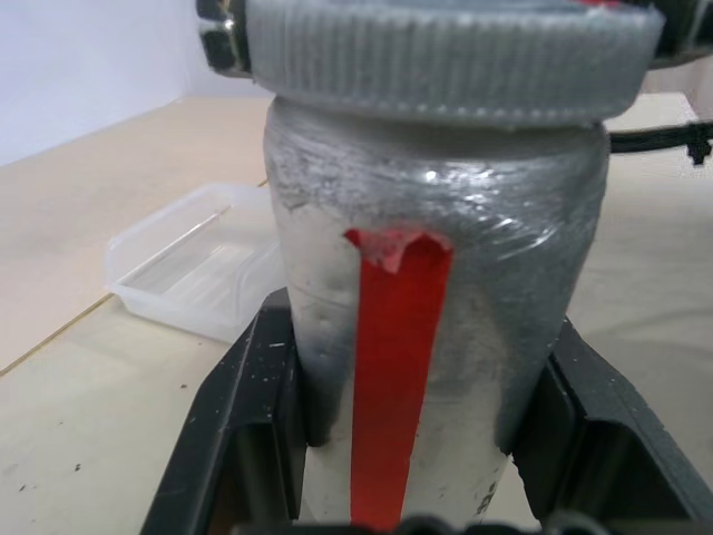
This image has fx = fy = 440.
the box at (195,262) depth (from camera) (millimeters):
302
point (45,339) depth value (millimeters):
252
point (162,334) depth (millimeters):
246
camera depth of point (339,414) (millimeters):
70
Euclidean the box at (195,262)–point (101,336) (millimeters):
76
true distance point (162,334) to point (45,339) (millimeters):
72
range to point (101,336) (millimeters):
251
